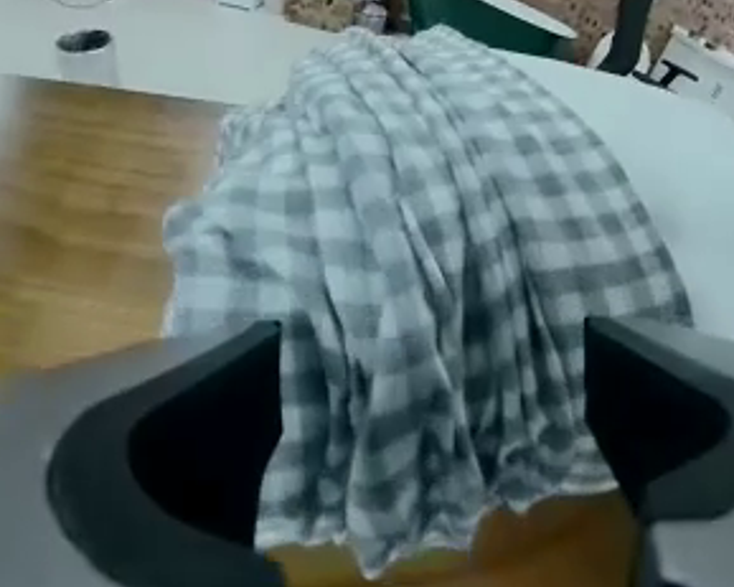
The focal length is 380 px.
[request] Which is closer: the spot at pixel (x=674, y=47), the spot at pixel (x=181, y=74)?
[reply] the spot at pixel (x=181, y=74)
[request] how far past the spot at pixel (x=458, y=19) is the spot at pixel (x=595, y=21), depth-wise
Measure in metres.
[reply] 0.31 m
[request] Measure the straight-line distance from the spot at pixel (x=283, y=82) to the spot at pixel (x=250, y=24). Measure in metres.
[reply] 0.81 m
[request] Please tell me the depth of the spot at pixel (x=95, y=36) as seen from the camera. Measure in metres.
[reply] 1.22 m
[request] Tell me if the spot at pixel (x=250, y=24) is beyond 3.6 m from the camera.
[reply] no
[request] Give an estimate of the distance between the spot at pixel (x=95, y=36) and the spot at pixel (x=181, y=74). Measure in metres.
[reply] 0.49 m
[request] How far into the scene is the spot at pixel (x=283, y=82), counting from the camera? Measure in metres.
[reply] 1.79 m
